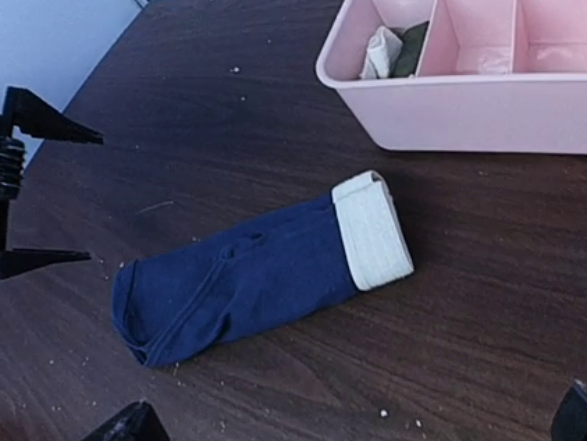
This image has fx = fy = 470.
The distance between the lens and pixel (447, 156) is 31.4 centimeters.
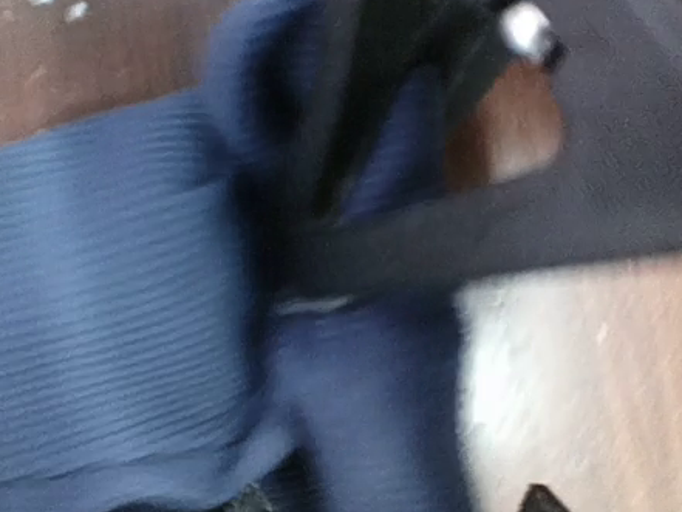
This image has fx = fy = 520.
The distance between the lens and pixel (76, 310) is 8.1 centimeters.
